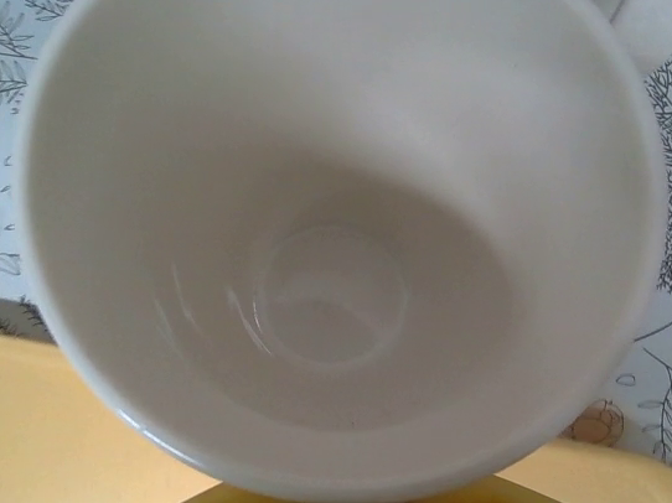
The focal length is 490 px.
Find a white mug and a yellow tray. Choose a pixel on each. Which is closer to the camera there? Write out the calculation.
White mug: at (342, 233), depth ≈ 13.5 cm
Yellow tray: at (56, 478), depth ≈ 16.8 cm
Comparison: 13.5 < 16.8
Closer: white mug
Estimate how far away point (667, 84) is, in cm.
19.1
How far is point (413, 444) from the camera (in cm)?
6.1
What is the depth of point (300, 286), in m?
0.133
